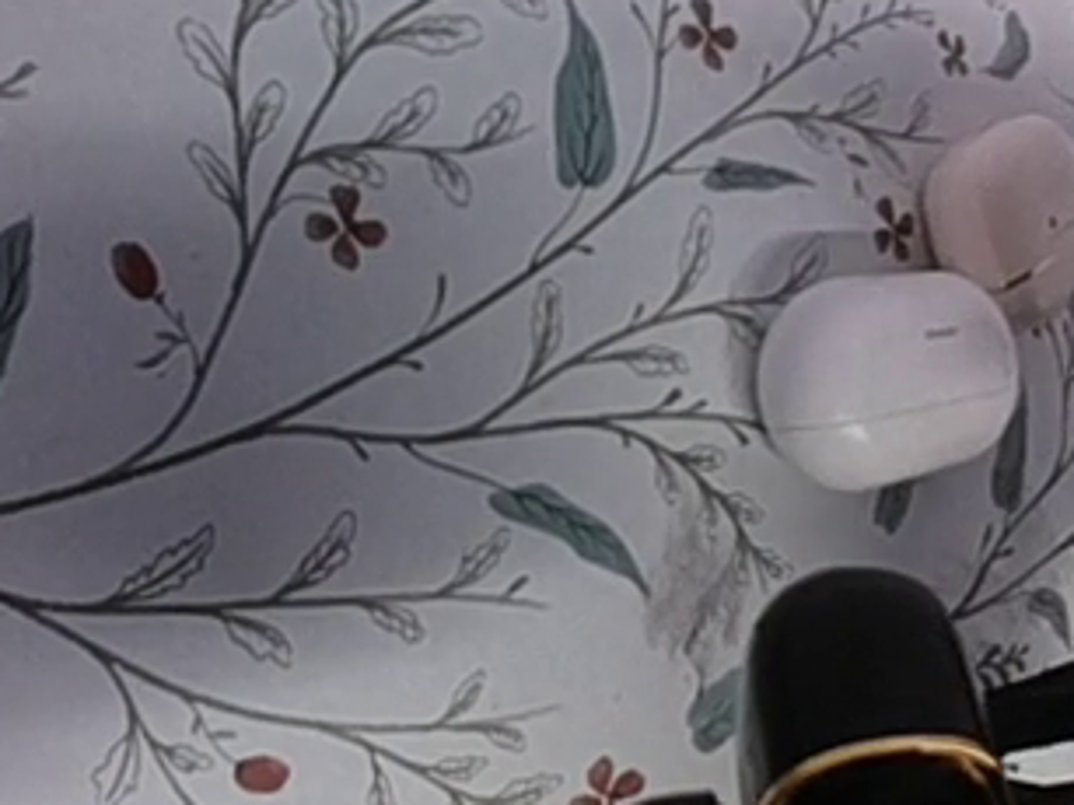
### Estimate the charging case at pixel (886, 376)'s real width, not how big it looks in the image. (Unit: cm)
3.7 cm

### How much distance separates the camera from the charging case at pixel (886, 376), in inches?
8.2 in

